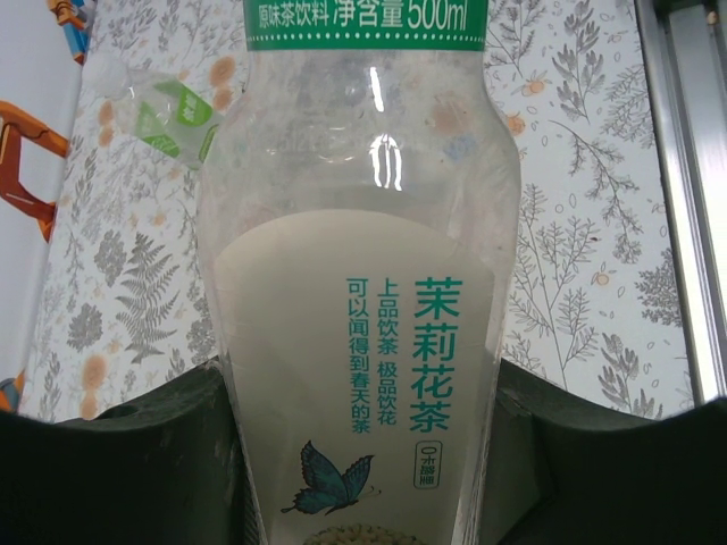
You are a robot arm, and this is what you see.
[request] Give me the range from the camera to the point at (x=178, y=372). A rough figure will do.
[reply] Close to 459 millimetres.
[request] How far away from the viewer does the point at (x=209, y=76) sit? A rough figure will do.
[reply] Close to 545 millimetres.
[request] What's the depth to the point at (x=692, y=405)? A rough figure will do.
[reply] Its depth is about 281 millimetres.
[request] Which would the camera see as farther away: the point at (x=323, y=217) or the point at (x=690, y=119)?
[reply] It would be the point at (x=690, y=119).
